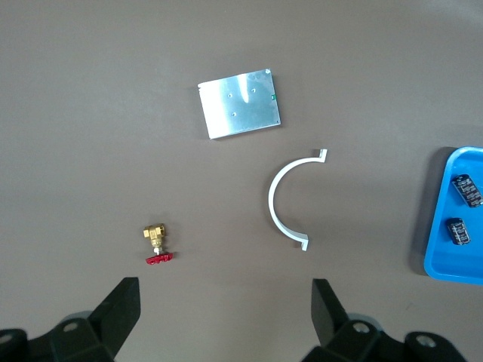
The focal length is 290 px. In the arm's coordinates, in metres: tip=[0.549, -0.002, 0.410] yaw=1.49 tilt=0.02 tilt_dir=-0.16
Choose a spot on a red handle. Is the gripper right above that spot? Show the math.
Red handle: at (159, 259)
Going straight down, the gripper lands at: (239, 192)
Error right in the picture ~ -0.157 m
Error up in the picture ~ -0.125 m
Picture right, in the arm's axes = (cos(yaw), sin(yaw)) = (cos(1.49), sin(1.49)) = (0.081, 0.997)
Picture up, in the arm's axes = (-sin(yaw), cos(yaw)) = (-0.997, 0.081)
Move = error right * picture right + error up * picture up = -0.157 * (0.081, 0.997) + (-0.125) * (-0.997, 0.081) = (0.112, -0.167) m
New position = tip + move = (0.549, -0.002) + (0.112, -0.167) = (0.661, -0.169) m
Distance to move = sqrt(0.112**2 + (-0.167)**2) = 0.201 m
Lined up (within 0.02 m)? 0.201 >= 0.02, so no
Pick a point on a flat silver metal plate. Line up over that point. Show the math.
Flat silver metal plate: at (240, 107)
Going straight down, the gripper lands at: (239, 192)
Error right in the picture ~ 0.006 m
Error up in the picture ~ 0.158 m
Picture right, in the arm's axes = (cos(yaw), sin(yaw)) = (cos(1.49), sin(1.49)) = (0.081, 0.997)
Picture up, in the arm's axes = (-sin(yaw), cos(yaw)) = (-0.997, 0.081)
Move = error right * picture right + error up * picture up = 0.006 * (0.081, 0.997) + 0.158 * (-0.997, 0.081) = (-0.157, 0.019) m
New position = tip + move = (0.549, -0.002) + (-0.157, 0.019) = (0.392, 0.017) m
Distance to move = sqrt((-0.157)**2 + 0.019**2) = 0.158 m
Already lined up (within 0.02 m)? 0.158 >= 0.02, so no
